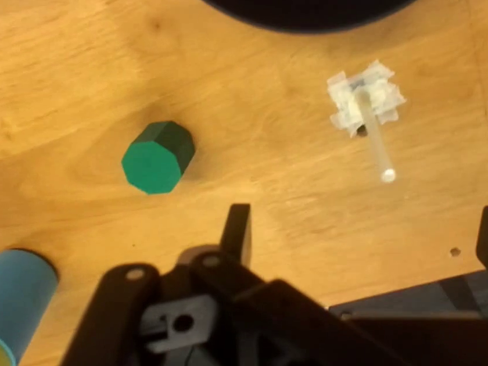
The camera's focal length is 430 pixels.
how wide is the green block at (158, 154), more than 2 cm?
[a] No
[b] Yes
b
